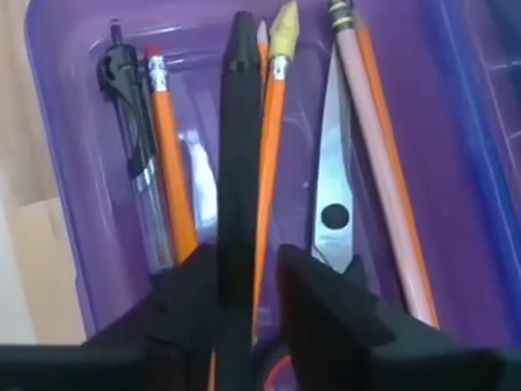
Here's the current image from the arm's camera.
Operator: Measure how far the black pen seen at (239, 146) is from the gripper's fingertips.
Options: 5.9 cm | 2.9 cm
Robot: 2.9 cm
